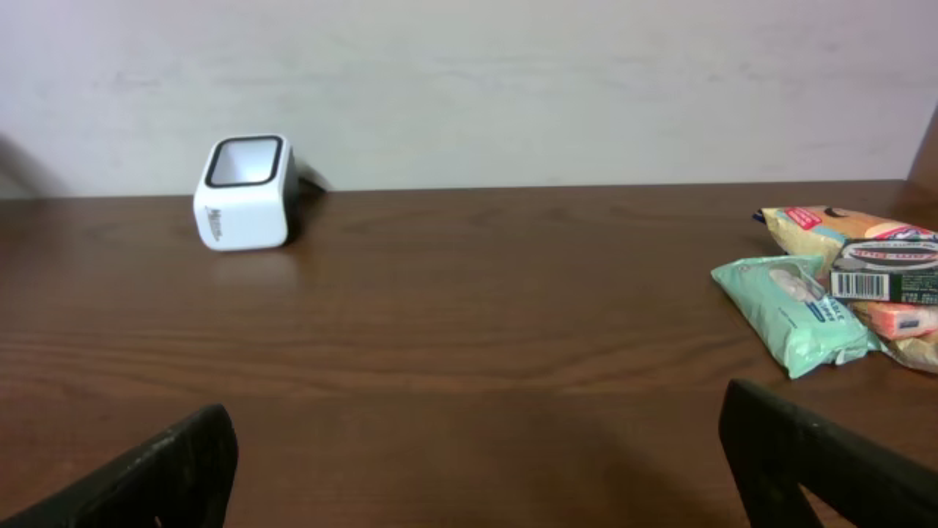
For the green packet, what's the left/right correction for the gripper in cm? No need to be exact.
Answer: right 23
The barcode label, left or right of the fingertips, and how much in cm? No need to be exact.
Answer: right 27
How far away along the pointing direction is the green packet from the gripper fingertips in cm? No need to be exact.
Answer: 20
